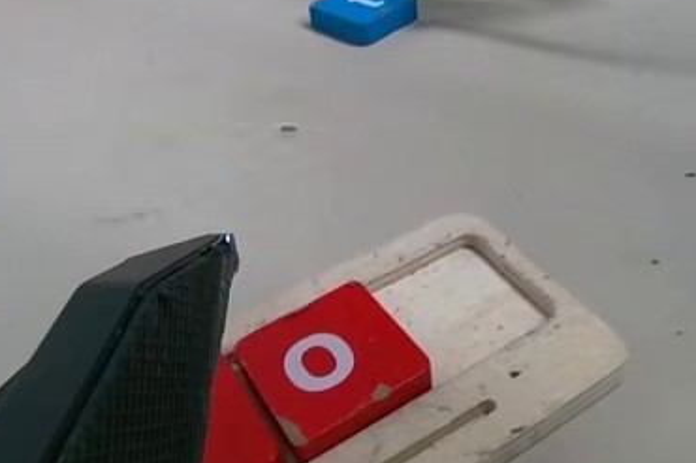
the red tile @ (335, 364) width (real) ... 3.2 cm
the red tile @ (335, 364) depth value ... 15.2 cm
